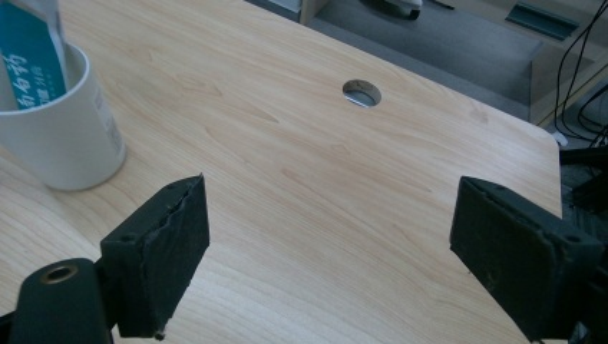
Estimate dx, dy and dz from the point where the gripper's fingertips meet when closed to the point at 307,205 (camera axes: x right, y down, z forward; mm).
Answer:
(-5, 25, 174)

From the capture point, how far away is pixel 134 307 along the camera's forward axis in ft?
0.207

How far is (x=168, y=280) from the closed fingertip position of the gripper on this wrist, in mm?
60

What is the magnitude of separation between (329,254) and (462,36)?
1833 mm

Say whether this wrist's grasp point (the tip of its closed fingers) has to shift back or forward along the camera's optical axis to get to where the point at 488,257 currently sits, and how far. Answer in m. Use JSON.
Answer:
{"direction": "back", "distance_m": 0.033}

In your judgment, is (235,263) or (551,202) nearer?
(235,263)

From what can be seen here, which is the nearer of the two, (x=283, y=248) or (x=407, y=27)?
(x=283, y=248)

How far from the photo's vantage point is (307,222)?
0.277 m

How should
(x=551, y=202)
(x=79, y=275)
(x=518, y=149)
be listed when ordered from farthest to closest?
(x=518, y=149), (x=551, y=202), (x=79, y=275)

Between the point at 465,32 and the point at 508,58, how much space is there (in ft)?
0.870

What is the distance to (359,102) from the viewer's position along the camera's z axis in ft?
1.263

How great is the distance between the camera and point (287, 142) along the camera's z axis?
1.067 ft

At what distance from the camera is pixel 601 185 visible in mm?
1123

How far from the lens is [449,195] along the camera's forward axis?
0.318 m

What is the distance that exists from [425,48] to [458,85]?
11.10 inches

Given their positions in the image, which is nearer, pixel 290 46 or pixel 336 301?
pixel 336 301

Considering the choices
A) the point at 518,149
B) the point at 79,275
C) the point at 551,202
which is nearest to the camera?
the point at 79,275

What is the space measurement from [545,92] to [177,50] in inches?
63.53

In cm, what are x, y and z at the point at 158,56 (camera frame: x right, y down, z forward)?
(-17.3, -13.8, 37.0)

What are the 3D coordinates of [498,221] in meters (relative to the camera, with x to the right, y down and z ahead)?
(0.047, 0.012, 0.075)

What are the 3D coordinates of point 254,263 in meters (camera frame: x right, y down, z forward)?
(-0.039, 0.073, 0.250)

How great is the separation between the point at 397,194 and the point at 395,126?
0.093 metres

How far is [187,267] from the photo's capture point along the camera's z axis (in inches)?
3.16

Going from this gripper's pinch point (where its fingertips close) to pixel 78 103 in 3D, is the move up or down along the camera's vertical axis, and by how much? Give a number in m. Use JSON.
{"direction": "up", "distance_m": 0.051}

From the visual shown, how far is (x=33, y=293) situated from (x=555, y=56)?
1943 millimetres

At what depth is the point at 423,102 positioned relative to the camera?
396 millimetres

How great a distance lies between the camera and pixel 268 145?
319mm
